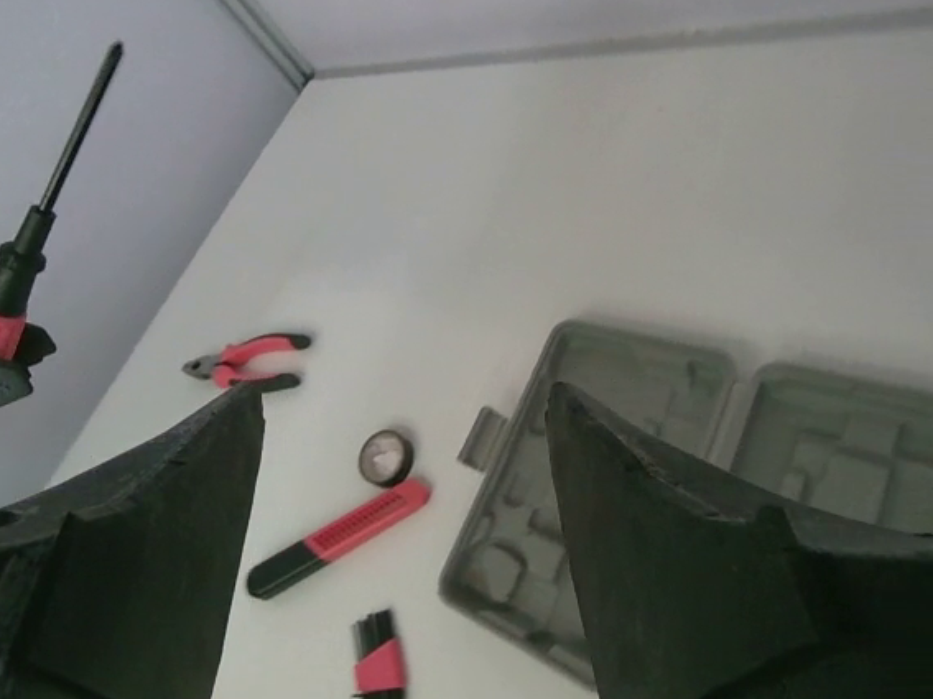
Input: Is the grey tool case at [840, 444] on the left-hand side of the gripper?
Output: no
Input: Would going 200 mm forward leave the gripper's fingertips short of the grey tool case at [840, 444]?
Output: no
